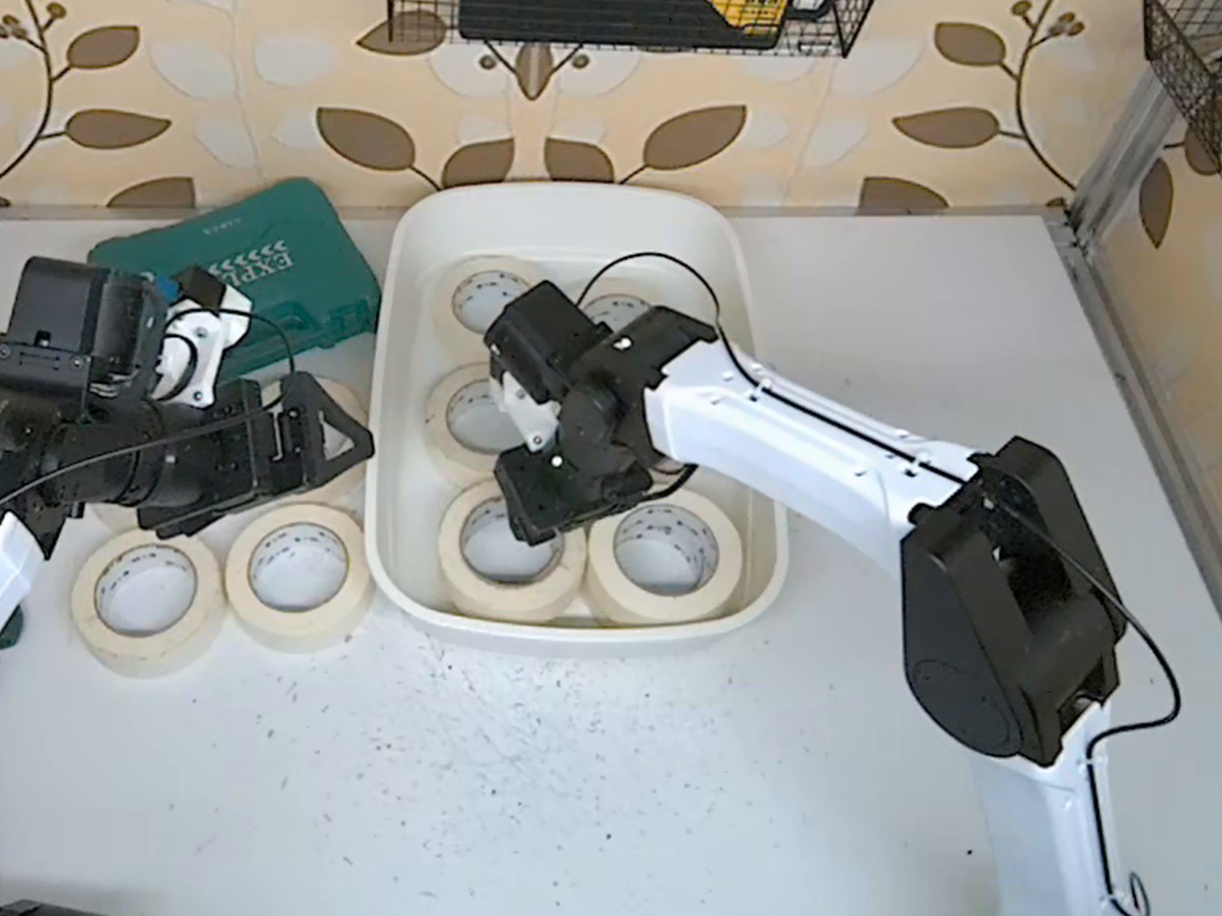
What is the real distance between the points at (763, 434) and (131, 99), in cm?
77.3
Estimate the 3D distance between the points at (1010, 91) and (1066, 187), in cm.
16.3
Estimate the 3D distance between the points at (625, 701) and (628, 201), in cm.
46.6
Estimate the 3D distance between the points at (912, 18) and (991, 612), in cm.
71.0
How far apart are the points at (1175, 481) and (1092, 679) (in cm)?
60.8
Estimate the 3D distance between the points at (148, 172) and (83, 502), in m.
0.75
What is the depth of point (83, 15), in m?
1.08
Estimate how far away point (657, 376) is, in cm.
66.7
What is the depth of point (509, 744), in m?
0.89
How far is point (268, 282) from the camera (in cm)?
111.3
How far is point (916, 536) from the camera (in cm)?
53.1
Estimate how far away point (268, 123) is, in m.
1.18
